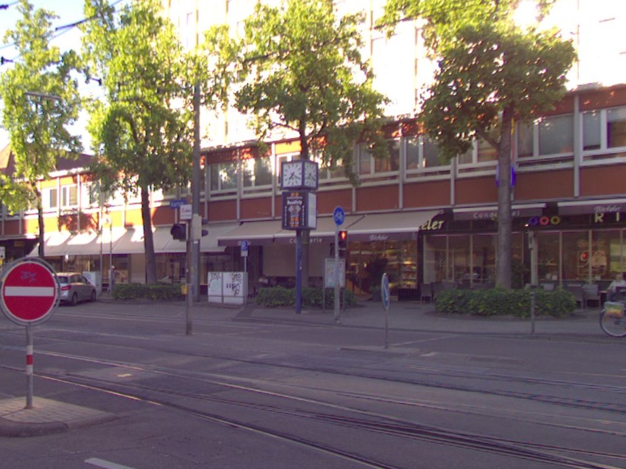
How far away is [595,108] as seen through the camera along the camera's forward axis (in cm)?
2728

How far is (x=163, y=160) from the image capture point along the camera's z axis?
97.8ft

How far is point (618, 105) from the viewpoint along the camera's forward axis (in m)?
26.9

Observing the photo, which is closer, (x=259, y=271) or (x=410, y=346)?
(x=410, y=346)

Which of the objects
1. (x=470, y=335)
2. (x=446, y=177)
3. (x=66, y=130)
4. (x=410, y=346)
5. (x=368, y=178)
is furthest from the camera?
(x=66, y=130)

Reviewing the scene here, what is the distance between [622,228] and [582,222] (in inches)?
55.9

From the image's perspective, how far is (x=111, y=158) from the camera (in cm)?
3022

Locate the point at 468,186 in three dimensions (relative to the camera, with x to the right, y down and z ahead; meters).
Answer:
(6.12, -1.86, 29.55)

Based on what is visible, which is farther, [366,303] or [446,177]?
[446,177]

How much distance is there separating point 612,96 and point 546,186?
11.9 feet

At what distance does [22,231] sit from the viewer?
4622cm

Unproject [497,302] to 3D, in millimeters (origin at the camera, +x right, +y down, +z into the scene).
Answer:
(5634, 2116, 22930)

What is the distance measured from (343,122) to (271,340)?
41.8 ft

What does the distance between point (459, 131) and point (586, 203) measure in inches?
213

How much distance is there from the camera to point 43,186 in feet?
148

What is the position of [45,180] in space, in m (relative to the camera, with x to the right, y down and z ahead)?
(-16.15, -3.28, 39.30)

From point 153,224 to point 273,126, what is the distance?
1280cm

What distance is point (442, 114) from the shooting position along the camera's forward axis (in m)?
24.9

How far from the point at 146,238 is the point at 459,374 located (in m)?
25.4

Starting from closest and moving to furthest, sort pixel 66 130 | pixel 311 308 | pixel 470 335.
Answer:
pixel 470 335 → pixel 311 308 → pixel 66 130

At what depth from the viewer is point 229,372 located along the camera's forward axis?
10098 mm

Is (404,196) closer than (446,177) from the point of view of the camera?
Yes

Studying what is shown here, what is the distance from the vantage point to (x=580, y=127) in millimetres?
27618
